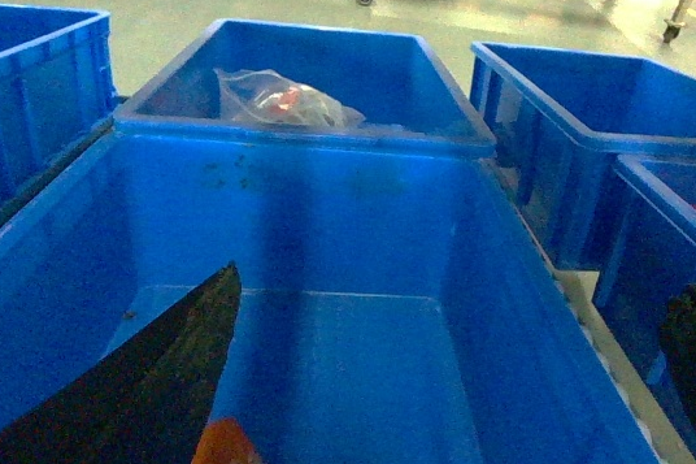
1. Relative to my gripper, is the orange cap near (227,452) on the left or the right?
Left.
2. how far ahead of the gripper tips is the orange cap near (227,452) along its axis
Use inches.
4.9 in.
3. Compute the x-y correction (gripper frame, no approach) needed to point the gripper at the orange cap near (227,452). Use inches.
Left: 4.5 in, down: 10.2 in.
